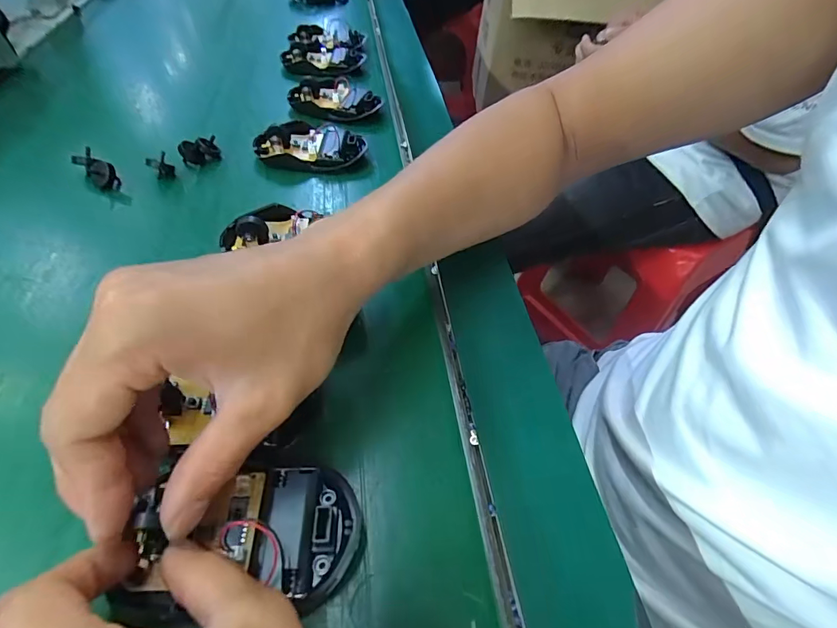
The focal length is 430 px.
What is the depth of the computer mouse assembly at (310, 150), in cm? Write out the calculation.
Edge pixels: (253, 140), (365, 155)
Real size ≈ 9.8 cm
Size in the image = √((365 − 253)² + (155 − 140)²) = 113 px
Depth = focal length × real size / size in the image = 430 × 9.8 / 113 = 37.3 cm
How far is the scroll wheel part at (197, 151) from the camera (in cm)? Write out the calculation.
Edge pixels: (180, 155), (220, 148)
Real size ≈ 3.4 cm
Size in the image = √((220 − 180)² + (155 − 148)²) = 41 px
Depth = focal length × real size / size in the image = 430 × 3.4 / 41 = 35.7 cm
